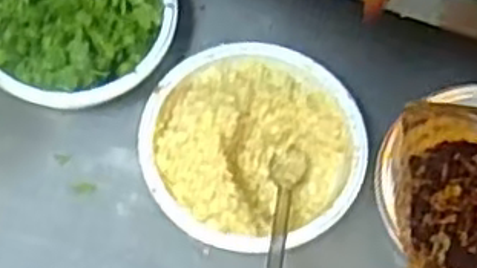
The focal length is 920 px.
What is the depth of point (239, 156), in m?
0.689
